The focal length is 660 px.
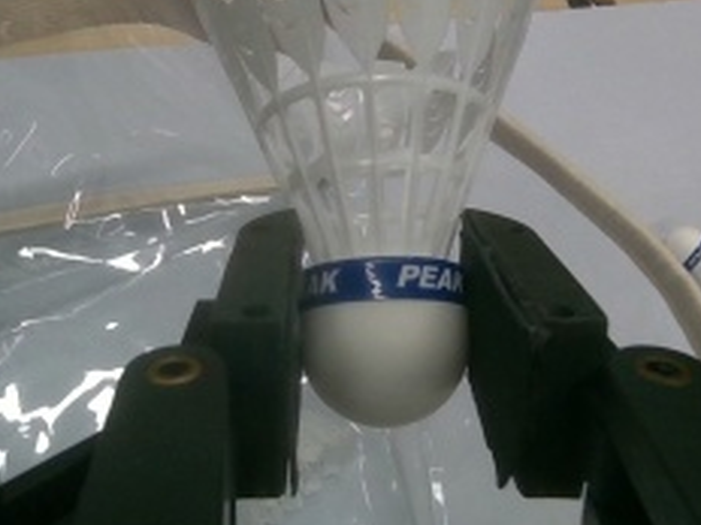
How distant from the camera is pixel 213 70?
0.388 m

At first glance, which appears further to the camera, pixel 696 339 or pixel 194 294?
pixel 194 294

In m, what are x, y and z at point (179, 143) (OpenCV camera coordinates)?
(-0.098, -0.068, 0.367)

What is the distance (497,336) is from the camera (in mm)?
86

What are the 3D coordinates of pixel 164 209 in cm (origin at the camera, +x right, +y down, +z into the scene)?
(-10.1, -2.9, 35.0)

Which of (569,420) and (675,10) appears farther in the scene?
(675,10)

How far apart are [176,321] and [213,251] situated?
1.68 inches

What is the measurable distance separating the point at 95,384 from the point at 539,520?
0.779 feet

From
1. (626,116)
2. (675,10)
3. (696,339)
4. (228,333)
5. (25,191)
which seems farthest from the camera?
(675,10)

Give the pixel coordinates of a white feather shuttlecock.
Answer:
(379,152)

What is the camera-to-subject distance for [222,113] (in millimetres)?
381

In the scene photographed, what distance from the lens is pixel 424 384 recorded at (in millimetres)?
93

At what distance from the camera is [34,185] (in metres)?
0.334

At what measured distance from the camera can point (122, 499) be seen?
5.3 centimetres

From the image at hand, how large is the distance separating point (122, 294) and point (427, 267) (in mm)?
272

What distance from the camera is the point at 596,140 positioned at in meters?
0.461

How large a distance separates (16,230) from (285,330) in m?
0.297

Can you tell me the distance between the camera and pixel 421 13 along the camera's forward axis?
0.259 feet
